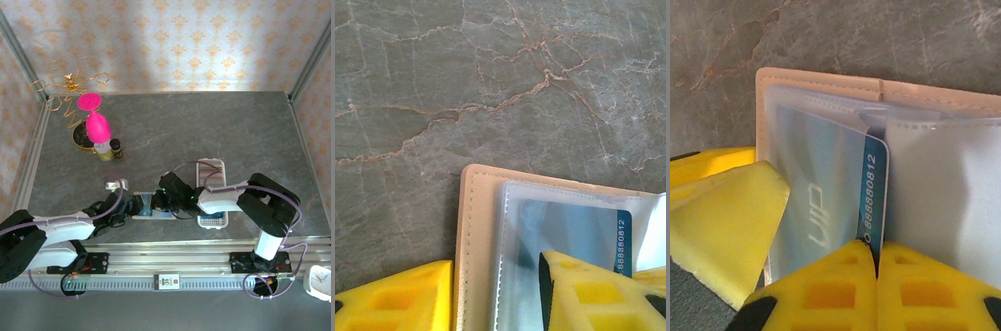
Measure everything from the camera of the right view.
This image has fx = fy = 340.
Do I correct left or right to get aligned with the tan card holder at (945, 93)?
right

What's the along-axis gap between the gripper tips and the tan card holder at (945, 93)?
roughly 14mm

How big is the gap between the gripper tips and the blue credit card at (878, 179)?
roughly 25mm

